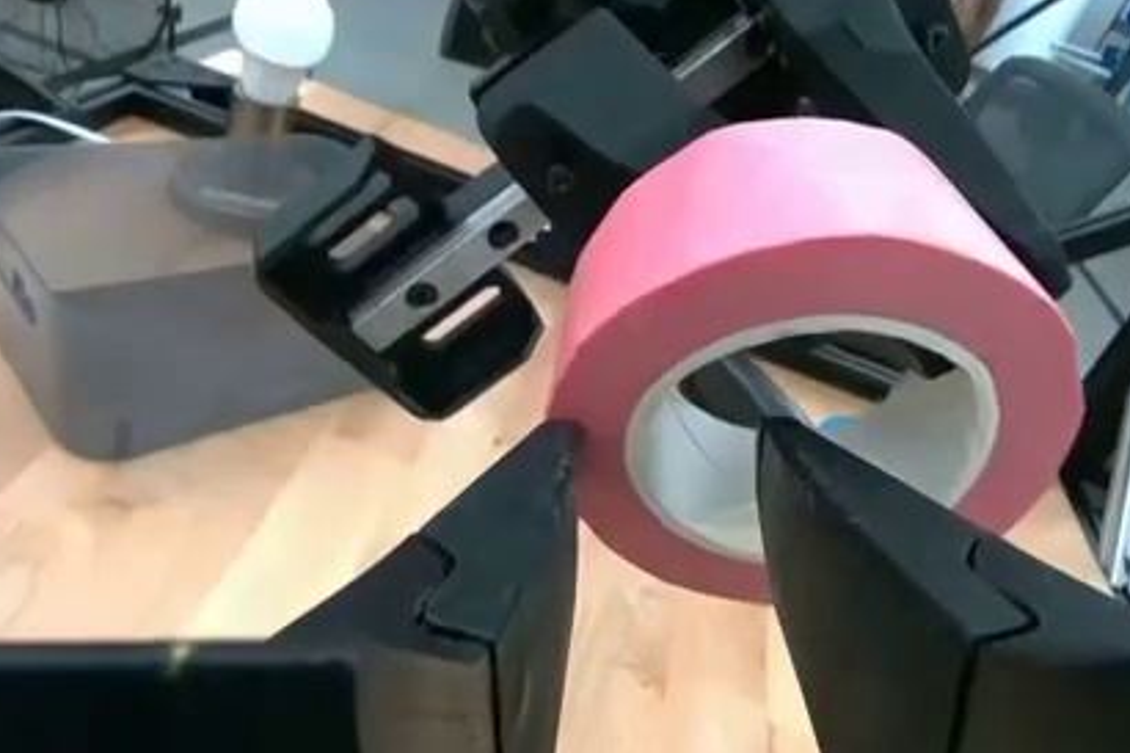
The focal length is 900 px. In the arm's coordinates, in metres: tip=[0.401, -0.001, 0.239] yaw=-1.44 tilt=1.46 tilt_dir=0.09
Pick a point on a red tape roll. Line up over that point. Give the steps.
Red tape roll: at (797, 230)
Where the gripper would land: (663, 450)
Error right in the picture ≈ 0.002 m
Error up in the picture ≈ -0.002 m
Picture right, in the arm's axes = (cos(yaw), sin(yaw)) = (cos(-1.44), sin(-1.44)) = (0.130, -0.991)
Picture up, in the arm's axes = (-sin(yaw), cos(yaw)) = (0.991, 0.130)
Move = error right * picture right + error up * picture up = 0.002 * (0.130, -0.991) + (-0.002) * (0.991, 0.130) = (-0.002, -0.002) m
Goal = tip + move = (0.401, -0.001) + (-0.002, -0.002) = (0.399, -0.003) m
Distance to move = sqrt((-0.002)^2 + (-0.002)^2) = 0.003 m
Already lined up (within 0.02 m)? 0.003 < 0.02, so yes
